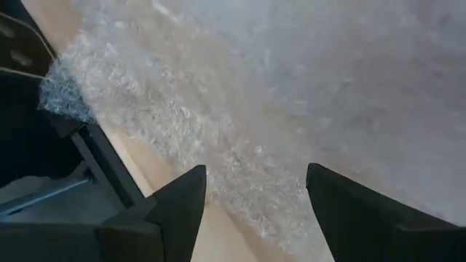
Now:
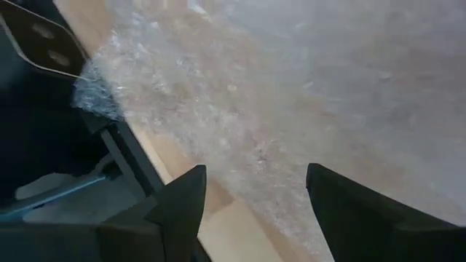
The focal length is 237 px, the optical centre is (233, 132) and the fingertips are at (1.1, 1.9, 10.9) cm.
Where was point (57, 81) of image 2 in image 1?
[21, 83]
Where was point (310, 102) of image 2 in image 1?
[278, 105]
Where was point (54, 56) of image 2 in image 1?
[16, 56]
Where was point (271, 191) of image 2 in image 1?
[246, 192]
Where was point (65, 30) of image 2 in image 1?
[33, 29]
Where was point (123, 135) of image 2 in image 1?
[95, 138]
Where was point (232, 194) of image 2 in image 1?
[209, 196]
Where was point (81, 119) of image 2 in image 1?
[49, 122]
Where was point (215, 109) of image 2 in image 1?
[188, 111]
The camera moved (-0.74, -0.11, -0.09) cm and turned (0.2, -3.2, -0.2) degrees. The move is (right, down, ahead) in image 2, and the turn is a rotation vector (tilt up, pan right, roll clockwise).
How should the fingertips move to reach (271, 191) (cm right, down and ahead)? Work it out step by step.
Same point in image 1: (246, 192)
Lens distortion: small
Without the rotation = (246, 192) rotated by (-0.2, 3.2, 0.2) degrees = (259, 193)
Shift in x = 259 − 271 = -12 px
Pixels from centre = 259 − 233 = 26 px
Depth = (focal length × move right − pixels from centre × move ahead) ÷ shift = (237 × (-0.74) − 26 × (-0.09)) ÷ (-12) = (-175.38 − (-2.34)) ÷ (-12) = -173.04 ÷ (-12) = 14.4 cm
Right of the camera = (x − centre x) × depth ÷ focal length = (271 − 233) × 14.4 ÷ 237 = 2.3 cm
Down from the camera = (y − centre y) × depth ÷ focal length = (191 − 132) × 14.4 ÷ 237 = 3.6 cm
Offset = (right, down, depth) − fingertips = (2.3, 3.6, 14.4) − (1.1, 1.9, 10.9) = (1.2, 1.7, 3.5) cm
Between the fingers? no
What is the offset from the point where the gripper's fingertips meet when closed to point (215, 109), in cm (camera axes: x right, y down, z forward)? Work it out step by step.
Same point in image 1: (188, 111)
Lens distortion: small, but the shift is too small to rely on once the turn is undone
Depth ≈ 14.9 cm
Right of the camera = (x − centre x) × depth ÷ focal length = (215 − 233) × 14.9 ÷ 237 = -1.1 cm
Down from the camera = (y − centre y) × depth ÷ focal length = (109 − 132) × 14.9 ÷ 237 = -1.4 cm
Offset = (right, down, depth) − fingertips = (-1.1, -1.4, 14.9) − (1.1, 1.9, 10.9) = (-2.2, -3.3, 4.0) cm
Between the fingers? no
